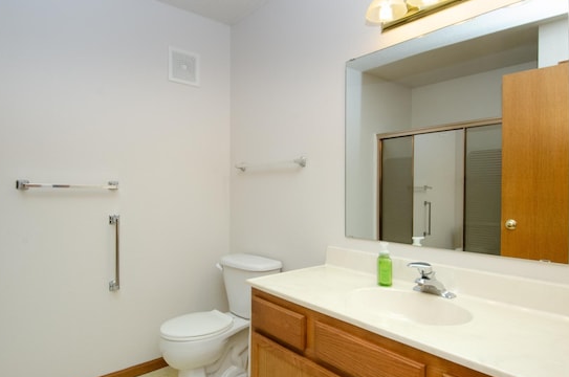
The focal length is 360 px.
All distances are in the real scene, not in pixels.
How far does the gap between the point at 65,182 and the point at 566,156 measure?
2332mm

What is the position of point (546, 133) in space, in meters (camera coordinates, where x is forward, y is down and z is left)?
(1.27, -0.19, -0.90)

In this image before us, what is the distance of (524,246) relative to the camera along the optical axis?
4.34 ft

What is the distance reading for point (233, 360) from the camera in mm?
2224

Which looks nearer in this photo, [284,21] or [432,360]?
[432,360]

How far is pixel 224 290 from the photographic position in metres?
2.71

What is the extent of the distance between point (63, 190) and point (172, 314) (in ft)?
3.54

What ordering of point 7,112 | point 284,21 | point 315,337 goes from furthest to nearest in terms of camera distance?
1. point 284,21
2. point 7,112
3. point 315,337

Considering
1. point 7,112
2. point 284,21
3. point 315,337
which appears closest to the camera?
point 315,337

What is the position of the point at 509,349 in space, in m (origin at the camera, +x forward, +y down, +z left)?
(0.97, 0.42, -0.59)

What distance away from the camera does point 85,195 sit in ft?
6.85

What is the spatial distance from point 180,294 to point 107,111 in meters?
1.31

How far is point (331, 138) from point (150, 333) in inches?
67.7

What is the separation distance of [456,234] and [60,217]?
204 centimetres

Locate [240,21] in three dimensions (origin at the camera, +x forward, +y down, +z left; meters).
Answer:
(2.63, -1.23, 0.33)

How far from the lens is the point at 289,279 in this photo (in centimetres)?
167

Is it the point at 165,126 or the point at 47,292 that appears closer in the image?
the point at 47,292

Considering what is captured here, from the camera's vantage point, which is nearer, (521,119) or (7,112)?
(521,119)

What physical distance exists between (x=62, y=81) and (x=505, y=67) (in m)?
2.20

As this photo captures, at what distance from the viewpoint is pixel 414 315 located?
145 centimetres

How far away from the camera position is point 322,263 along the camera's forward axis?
2019mm

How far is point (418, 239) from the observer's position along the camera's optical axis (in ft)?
5.34

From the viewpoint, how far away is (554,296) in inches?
48.5
